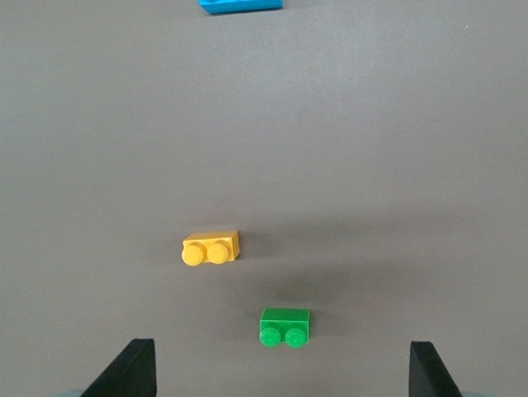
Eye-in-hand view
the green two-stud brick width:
0.062 m
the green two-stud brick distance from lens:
0.549 m
